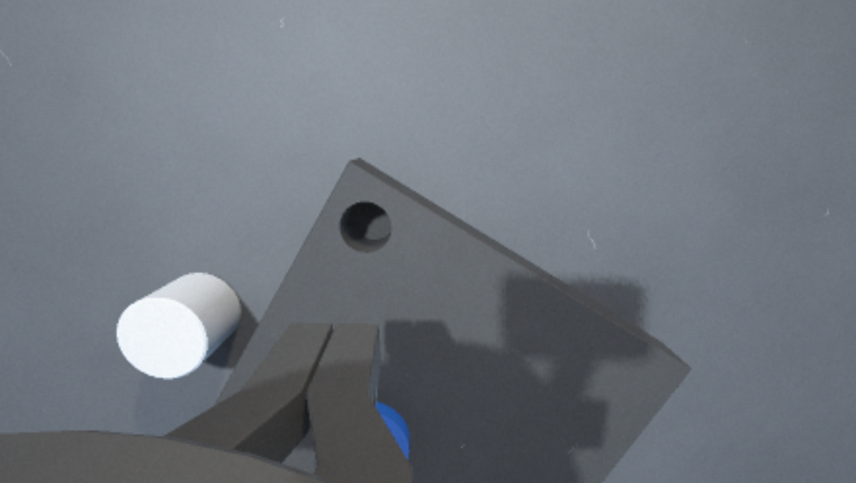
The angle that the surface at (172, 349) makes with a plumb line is 90°.
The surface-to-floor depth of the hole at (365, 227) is 2.3 centimeters.
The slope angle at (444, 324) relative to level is 0°.
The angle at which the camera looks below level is 78°.
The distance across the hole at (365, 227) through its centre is 1.8 centimeters.
